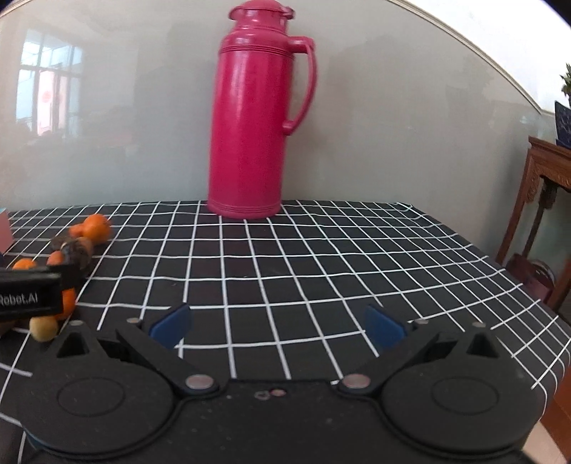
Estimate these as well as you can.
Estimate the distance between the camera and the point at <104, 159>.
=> Its depth is about 434 mm.
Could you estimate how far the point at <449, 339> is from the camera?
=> That's 72 mm.
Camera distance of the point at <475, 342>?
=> Depth: 67 mm.
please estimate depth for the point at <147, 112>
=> It's roughly 422 mm from the lens.
